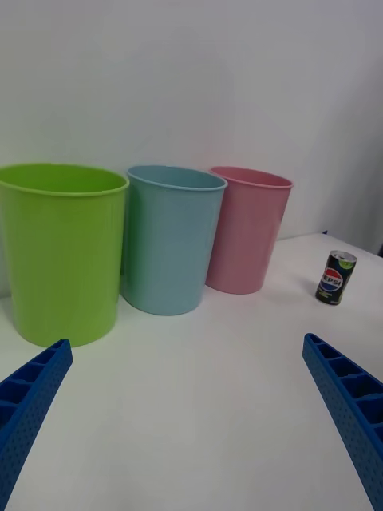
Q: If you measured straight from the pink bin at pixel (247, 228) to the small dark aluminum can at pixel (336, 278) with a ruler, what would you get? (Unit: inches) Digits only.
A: 8.4
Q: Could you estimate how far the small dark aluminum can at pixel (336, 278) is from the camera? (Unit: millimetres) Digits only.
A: 619
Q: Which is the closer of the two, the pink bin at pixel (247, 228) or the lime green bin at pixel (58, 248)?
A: lime green bin
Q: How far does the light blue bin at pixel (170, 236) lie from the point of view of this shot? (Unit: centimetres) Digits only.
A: 46.4
